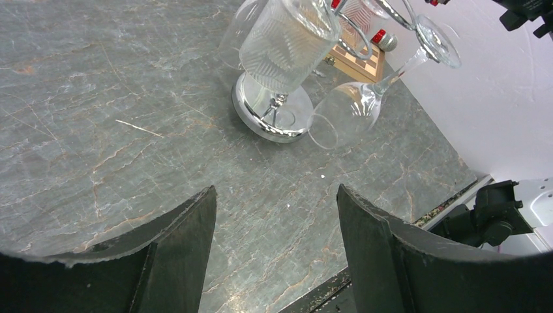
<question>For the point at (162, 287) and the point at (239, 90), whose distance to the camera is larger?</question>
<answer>point at (239, 90)</answer>
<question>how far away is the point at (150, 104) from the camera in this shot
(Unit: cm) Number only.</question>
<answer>44.2</answer>
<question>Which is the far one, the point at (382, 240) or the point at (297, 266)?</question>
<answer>point at (297, 266)</answer>
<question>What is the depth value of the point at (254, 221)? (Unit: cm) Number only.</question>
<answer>41.4</answer>
